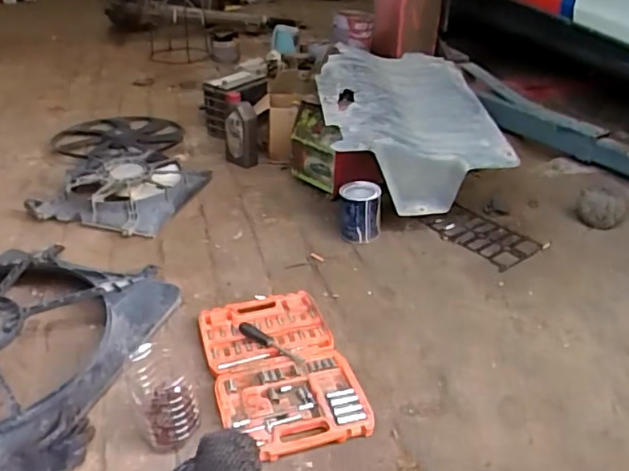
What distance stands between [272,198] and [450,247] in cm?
53.9

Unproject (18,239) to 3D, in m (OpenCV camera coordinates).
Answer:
(-0.765, 0.011, 1.403)

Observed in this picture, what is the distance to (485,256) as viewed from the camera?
1375 mm

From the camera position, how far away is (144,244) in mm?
1393

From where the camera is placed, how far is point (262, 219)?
1508mm

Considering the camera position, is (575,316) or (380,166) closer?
(575,316)

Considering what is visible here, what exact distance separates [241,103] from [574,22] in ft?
4.242

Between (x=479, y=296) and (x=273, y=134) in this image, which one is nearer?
(x=479, y=296)

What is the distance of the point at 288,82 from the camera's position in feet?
6.192

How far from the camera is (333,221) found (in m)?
1.478

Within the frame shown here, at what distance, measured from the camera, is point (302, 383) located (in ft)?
3.248

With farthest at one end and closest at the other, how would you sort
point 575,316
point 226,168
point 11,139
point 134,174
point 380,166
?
point 11,139, point 226,168, point 134,174, point 380,166, point 575,316

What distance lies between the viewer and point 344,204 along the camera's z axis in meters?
1.370

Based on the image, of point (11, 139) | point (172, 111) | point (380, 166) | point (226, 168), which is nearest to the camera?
point (380, 166)

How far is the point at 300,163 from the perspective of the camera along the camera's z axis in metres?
1.643

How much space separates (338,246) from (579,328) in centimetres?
58.1

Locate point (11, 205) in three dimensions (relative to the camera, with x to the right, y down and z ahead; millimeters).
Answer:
(-891, -89, 1600)

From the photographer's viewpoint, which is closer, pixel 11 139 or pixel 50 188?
pixel 50 188

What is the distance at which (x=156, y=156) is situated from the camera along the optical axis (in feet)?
5.538

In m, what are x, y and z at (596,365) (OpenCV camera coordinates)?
(0.548, 0.253, 1.057)

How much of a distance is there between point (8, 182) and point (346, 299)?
1185mm

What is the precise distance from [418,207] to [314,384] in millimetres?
602

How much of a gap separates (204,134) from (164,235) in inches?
28.32
